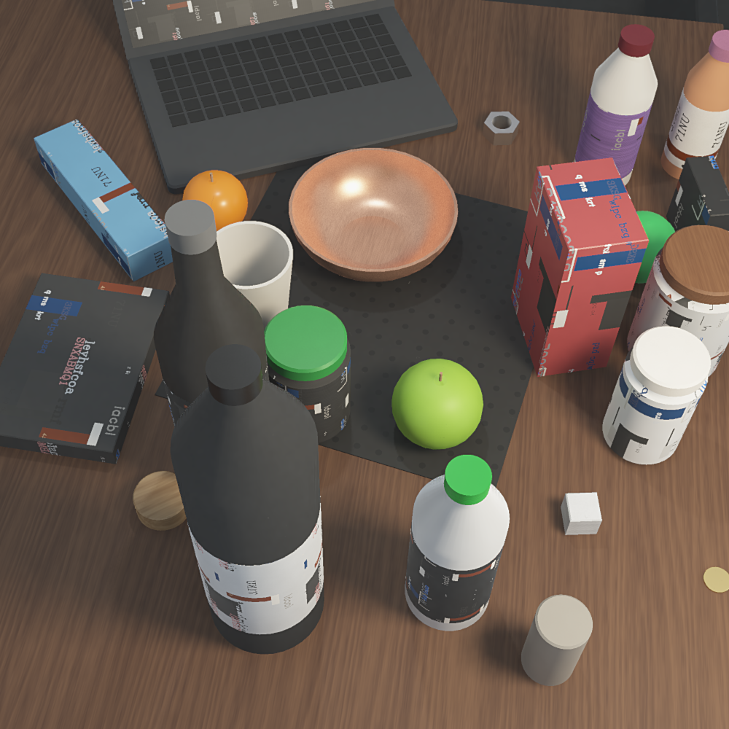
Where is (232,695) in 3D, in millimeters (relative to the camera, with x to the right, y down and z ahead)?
(-96, 242, 797)

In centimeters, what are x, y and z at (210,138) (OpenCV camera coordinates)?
(-15.8, -23.1, 111.6)

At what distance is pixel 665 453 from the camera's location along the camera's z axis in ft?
2.946

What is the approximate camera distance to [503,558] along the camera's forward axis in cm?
86.2

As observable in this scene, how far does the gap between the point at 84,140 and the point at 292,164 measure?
0.207 metres

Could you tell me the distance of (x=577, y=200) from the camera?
2.804 feet

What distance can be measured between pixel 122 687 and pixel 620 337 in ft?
1.713

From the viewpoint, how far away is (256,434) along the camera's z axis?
60.6 cm

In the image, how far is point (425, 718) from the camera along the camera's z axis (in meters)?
0.789

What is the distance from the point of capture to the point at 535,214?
2.948 ft

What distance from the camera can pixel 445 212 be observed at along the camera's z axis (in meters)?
1.033

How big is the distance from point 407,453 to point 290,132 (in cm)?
39.3

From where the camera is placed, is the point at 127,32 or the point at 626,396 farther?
the point at 127,32

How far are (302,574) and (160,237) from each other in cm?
40.5

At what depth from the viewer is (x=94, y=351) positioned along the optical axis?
3.113 feet

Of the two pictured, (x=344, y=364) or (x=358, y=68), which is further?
(x=358, y=68)

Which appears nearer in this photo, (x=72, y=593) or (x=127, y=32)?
(x=72, y=593)
